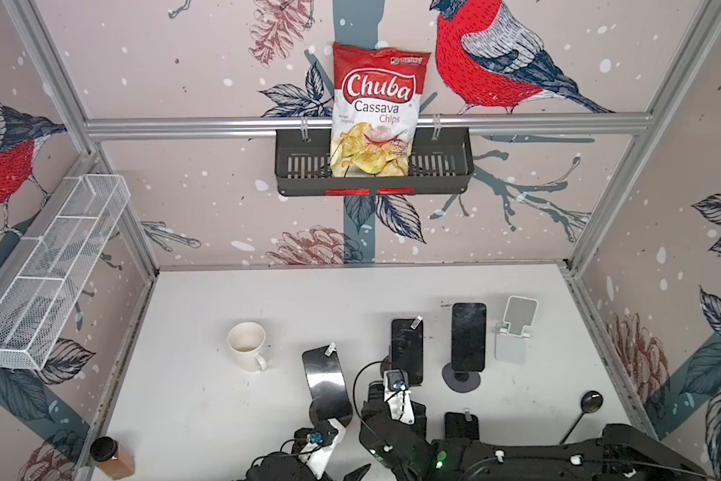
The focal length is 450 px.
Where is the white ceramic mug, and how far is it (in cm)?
(246, 339), 100.2 cm
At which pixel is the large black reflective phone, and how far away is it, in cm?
(323, 370), 87.6 cm
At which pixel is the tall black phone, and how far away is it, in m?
(468, 344), 0.943 m
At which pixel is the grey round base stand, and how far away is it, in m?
(463, 381), 1.001 m
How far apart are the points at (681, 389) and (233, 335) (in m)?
0.925
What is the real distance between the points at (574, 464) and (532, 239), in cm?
86.1
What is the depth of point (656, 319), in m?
0.974
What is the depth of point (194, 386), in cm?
100.4
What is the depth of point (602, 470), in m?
0.466
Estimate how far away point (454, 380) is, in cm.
100.4
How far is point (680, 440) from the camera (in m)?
0.904
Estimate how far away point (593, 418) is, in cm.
94.3
